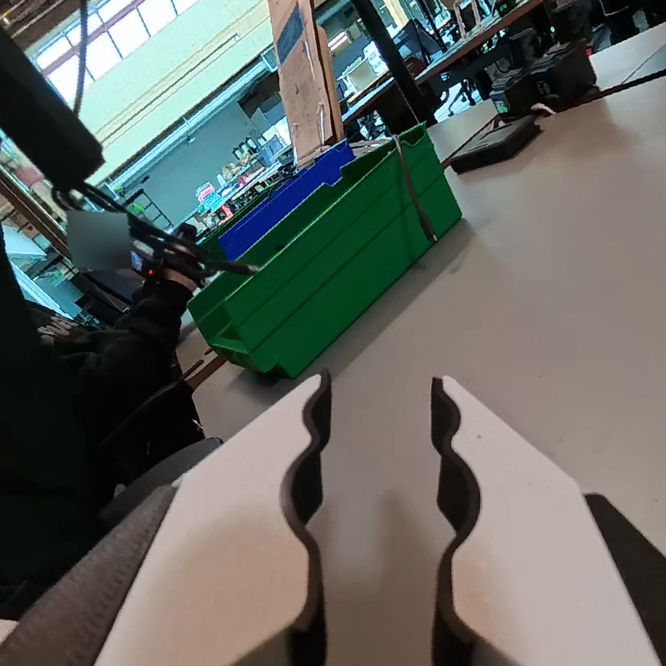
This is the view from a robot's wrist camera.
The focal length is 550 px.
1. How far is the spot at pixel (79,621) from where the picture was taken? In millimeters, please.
approximately 68 millimeters
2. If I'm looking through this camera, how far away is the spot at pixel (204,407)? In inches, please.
approximately 27.4 inches
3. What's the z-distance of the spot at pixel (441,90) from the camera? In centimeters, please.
approximately 332.2 centimeters
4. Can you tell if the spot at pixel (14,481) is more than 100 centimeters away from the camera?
no
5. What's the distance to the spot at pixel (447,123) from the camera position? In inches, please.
approximately 47.1 inches
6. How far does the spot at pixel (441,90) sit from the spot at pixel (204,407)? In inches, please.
approximately 121.3 inches
